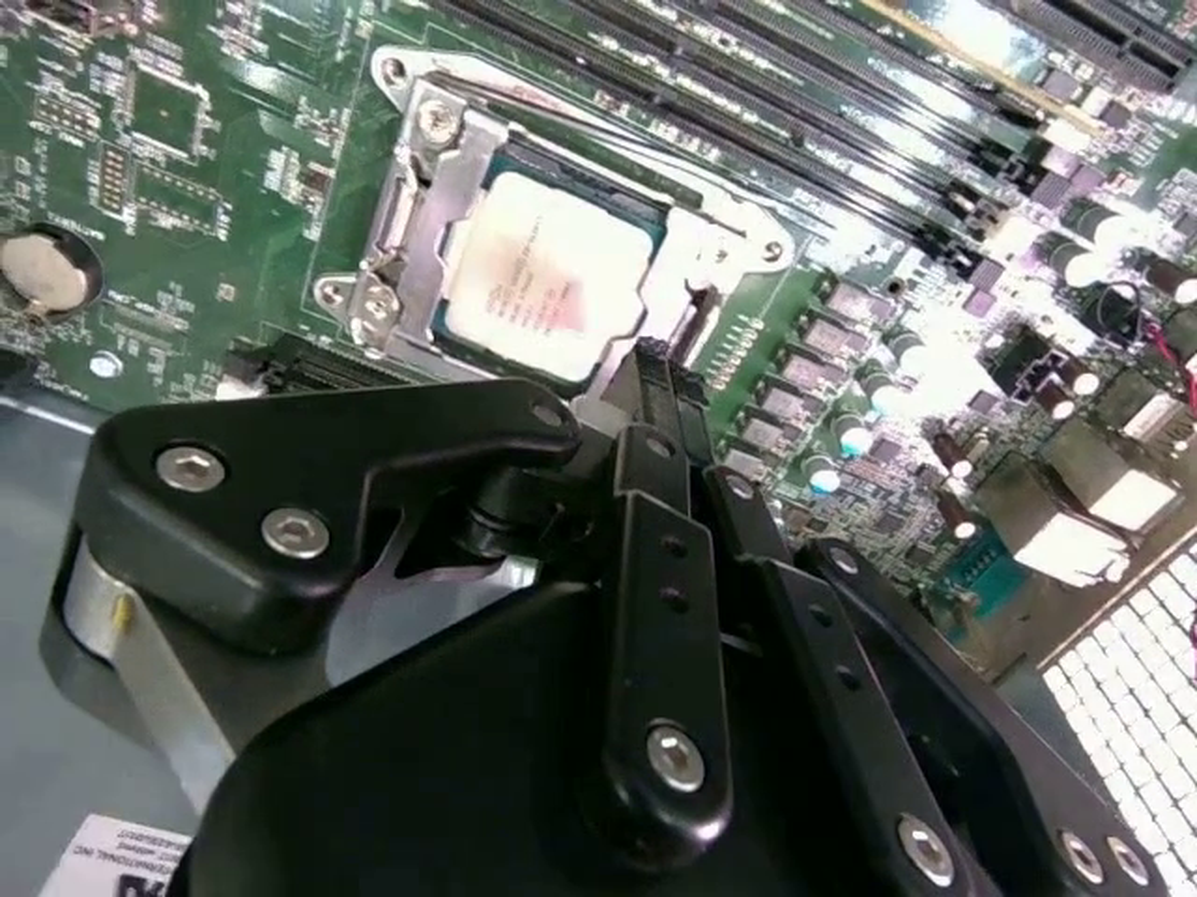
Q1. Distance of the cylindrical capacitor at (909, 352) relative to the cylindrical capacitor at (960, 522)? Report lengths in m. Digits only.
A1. 0.057

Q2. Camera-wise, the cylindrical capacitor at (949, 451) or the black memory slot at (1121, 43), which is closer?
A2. black memory slot

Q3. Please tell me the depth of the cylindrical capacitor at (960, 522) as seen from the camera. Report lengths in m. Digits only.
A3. 0.207

